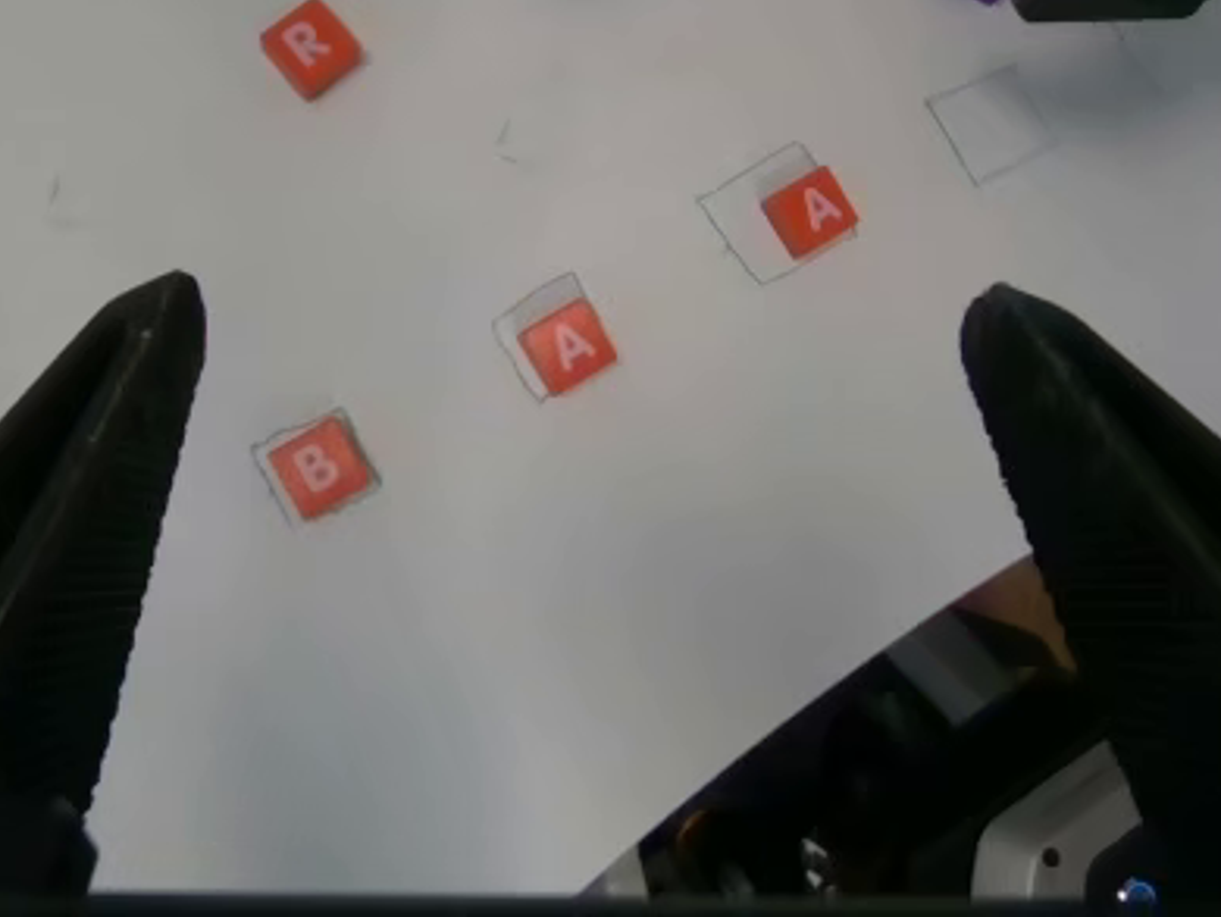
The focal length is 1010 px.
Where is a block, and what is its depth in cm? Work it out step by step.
Position in the image: (311, 45)
Endpoints: (288, 16), (338, 81)
Size in the image = sqrt((338 - 288)^2 + (81 - 16)^2) = 82 px
Actual size ≈ 3.3 cm
Depth = focal length * actual size / size in the image = 1010 * 3.3 / 82 = 40.6 cm
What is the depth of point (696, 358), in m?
0.434
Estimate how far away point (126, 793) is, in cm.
37.9
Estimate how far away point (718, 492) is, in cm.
42.8
